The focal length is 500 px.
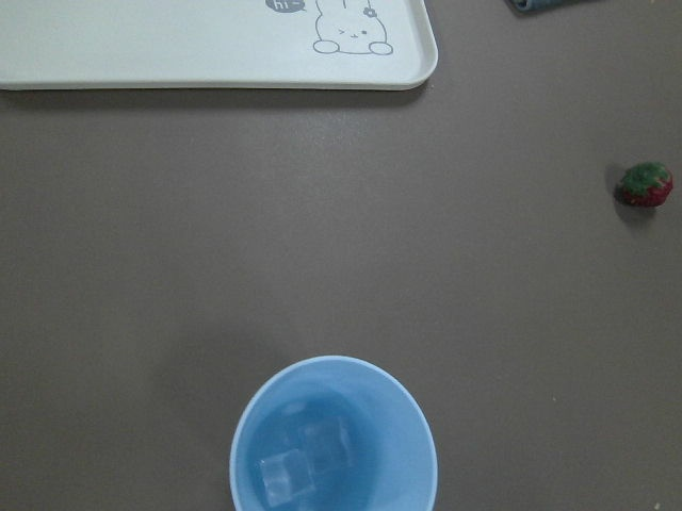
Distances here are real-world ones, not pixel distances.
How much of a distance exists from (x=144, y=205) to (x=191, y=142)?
50 mm

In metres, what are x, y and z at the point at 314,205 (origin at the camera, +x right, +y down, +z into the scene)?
(-0.016, -0.032, 0.306)

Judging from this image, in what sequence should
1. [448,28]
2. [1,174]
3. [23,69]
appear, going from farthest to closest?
[448,28]
[23,69]
[1,174]

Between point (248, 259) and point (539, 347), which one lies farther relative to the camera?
point (539, 347)

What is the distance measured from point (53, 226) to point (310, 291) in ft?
0.469

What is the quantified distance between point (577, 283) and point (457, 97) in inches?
6.15

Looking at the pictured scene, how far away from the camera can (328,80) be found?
0.331m

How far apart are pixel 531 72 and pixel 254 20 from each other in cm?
21.5

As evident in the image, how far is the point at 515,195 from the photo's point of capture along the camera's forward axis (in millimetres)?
343

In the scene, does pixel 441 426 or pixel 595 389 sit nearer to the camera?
pixel 441 426

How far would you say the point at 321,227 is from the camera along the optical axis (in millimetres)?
302

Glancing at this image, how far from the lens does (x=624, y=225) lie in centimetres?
35.6

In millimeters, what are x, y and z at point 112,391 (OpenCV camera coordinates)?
(-113, 66, 245)

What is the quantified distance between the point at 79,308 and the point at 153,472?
0.091 m

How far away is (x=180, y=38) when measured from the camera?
32.4 cm

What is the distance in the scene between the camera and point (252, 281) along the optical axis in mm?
280

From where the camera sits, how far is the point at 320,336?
0.911 ft

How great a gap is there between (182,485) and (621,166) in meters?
0.367

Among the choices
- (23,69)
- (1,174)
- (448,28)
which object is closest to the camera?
(1,174)

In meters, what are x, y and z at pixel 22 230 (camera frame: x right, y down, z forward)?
(-0.169, -0.015, 0.262)

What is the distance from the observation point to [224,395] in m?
0.256

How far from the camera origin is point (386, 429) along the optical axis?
0.724 feet
